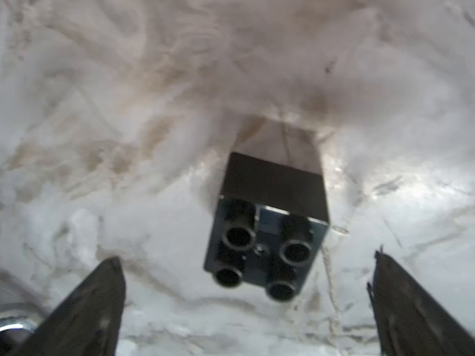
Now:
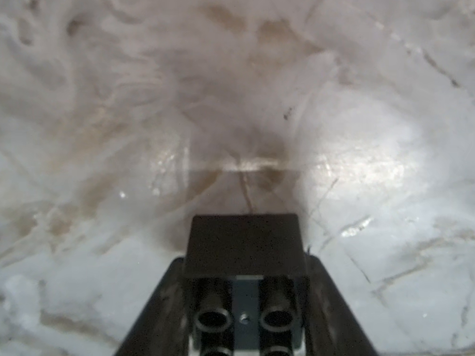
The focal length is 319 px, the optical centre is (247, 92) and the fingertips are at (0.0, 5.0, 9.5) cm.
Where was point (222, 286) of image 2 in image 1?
[251, 212]
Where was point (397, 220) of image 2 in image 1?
[432, 183]
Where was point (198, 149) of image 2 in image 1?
[245, 98]
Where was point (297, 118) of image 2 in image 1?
[338, 72]
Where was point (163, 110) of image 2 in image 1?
[218, 59]
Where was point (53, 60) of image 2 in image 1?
[130, 10]
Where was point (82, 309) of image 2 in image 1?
[133, 248]
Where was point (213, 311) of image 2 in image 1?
[242, 228]
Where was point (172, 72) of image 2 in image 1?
[228, 24]
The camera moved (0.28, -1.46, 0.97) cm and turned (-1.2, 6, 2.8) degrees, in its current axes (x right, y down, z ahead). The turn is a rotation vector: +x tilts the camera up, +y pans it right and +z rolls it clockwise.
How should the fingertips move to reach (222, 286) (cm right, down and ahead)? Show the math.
In image 1: (251, 212)
Lens distortion: small
Corrected for the turn = (251, 212) rotated by (1.2, -6, -2.8) degrees = (223, 205)
Shift in y = 205 - 286 = -81 px
Pixels from centre = 205 - 92 = 113 px
Depth = (focal length · move down - pixels from centre · move ahead) / shift = (319 · (-1.46) - 113 · 0.97) / (-81) = (-465.74 - 109.61) / (-81) = -575.35 / (-81) = 7.1 cm
Right of the camera ≈ -0.6 cm
Down from the camera ≈ 4.1 cm
Offset = (right, down, depth) - fingertips = (-0.6, 4.1, 7.1) - (0.0, 5.0, 9.5) = (-0.6, -0.9, -2.4) cm
If I closed now, would that point be between the fingertips? no
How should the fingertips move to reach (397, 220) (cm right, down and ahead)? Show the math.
In image 1: (432, 183)
Lens distortion: small
Corrected for the turn = (432, 183) rotated by (1.2, -6, -2.8) degrees = (393, 163)
Shift in y = 163 - 220 = -57 px
Pixels from centre = 163 - 92 = 71 px
Depth = (focal length · move down - pixels from centre · move ahead) / shift = (319 · (-1.46) - 71 · 0.97) / (-57) = (-465.74 - 68.87) / (-57) = -534.61 / (-57) = 9.4 cm
Right of the camera ≈ 4.4 cm
Down from the camera ≈ 3.5 cm
Offset = (right, down, depth) - fingertips = (4.4, 3.5, 9.4) - (0.0, 5.0, 9.5) = (4.4, -1.5, -0.1) cm
If I closed now, would that point be between the fingertips? maybe
